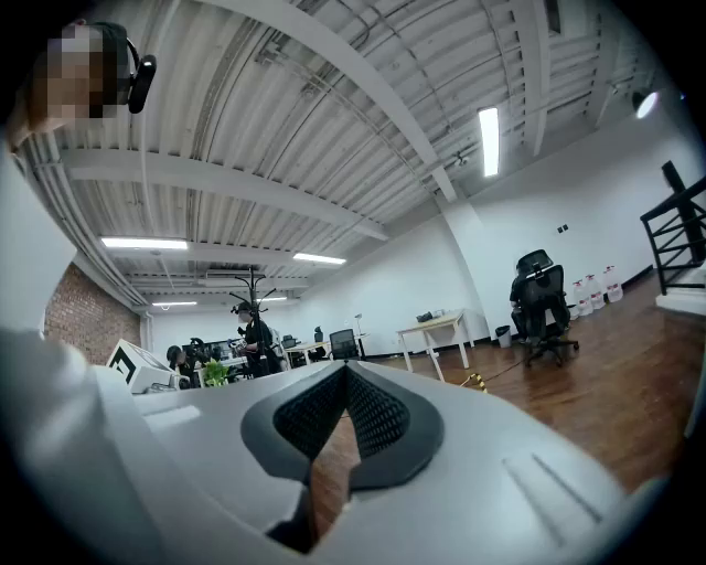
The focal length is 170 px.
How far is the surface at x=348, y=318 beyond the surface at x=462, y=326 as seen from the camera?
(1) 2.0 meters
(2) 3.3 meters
(1) 2.0 meters
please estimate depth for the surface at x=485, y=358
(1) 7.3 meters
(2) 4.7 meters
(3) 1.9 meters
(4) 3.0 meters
(3) 1.9 meters
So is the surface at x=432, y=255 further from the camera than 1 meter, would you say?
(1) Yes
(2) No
(1) Yes
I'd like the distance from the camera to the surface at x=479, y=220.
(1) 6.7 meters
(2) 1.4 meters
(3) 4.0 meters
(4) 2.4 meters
(4) 2.4 meters
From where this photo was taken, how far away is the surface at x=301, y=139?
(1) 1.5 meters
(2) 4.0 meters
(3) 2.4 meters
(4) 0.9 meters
(1) 1.5 meters
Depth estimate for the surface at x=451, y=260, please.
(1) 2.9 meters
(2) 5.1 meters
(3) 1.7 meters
(1) 2.9 meters
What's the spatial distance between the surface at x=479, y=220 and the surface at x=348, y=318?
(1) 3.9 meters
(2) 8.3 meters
(1) 3.9 meters
